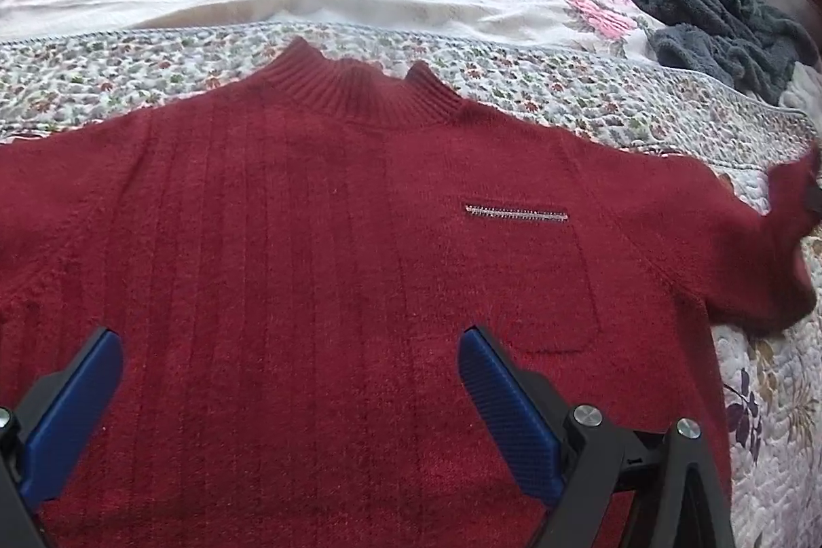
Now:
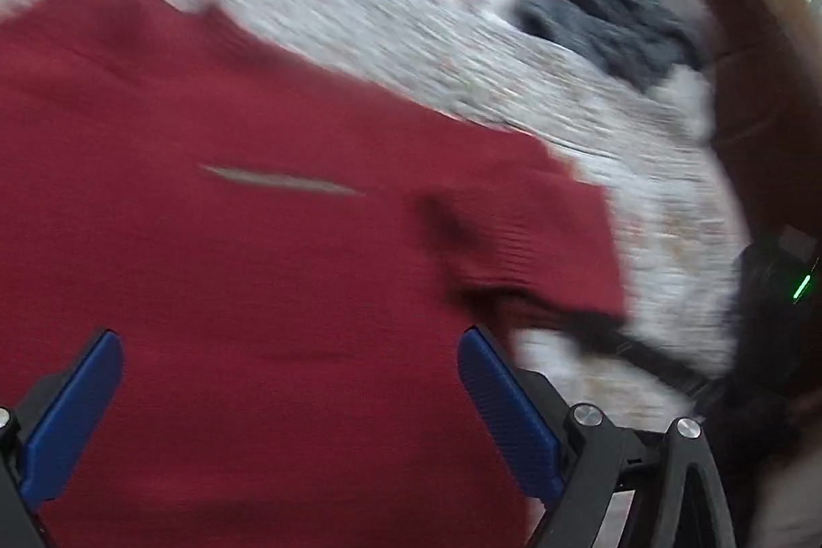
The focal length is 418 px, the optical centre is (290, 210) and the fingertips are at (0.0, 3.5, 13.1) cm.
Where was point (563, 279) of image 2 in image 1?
[733, 284]
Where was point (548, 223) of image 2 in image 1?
[714, 235]
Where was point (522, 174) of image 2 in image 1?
[691, 194]
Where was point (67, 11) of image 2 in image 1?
[299, 81]
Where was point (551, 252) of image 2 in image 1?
[720, 260]
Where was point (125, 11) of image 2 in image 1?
[350, 79]
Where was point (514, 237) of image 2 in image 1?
[691, 247]
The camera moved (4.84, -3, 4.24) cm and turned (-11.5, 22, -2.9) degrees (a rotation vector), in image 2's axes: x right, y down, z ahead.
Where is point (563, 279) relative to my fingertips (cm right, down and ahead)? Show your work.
Same point in image 1: (733, 284)
Lens distortion: too large to triangulate
Depth ≈ 27.1 cm
Right of the camera ≈ 21.1 cm
Down from the camera ≈ 5.4 cm
From the fingertips = (right, down, depth) − fingertips = (21.1, 5.4, 27.1) − (0.0, 3.5, 13.1) = (21.1, 1.9, 14.0) cm
Between the fingers? no
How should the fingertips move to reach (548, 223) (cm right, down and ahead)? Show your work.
Same point in image 1: (714, 235)
Lens distortion: too large to triangulate
Depth ≈ 28.5 cm
Right of the camera ≈ 20.4 cm
Down from the camera ≈ 1.1 cm
From the fingertips = (right, down, depth) − fingertips = (20.4, 1.1, 28.5) − (0.0, 3.5, 13.1) = (20.4, -2.4, 15.4) cm
Between the fingers? no
